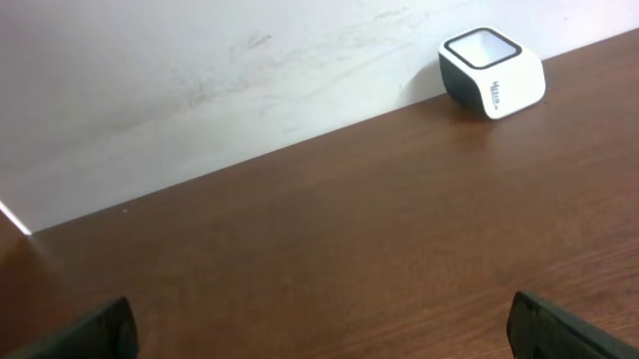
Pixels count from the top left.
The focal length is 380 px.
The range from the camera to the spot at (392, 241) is three hundred sixty-five millimetres.
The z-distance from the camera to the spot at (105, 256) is five hundred twenty-three millimetres.
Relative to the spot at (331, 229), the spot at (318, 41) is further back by one hundred forty-nine millimetres.
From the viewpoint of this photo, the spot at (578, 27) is five hundred seventy-seven millimetres away.
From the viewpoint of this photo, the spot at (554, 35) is five hundred eighty millimetres away.
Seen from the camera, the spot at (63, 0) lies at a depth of five hundred seventeen millimetres.
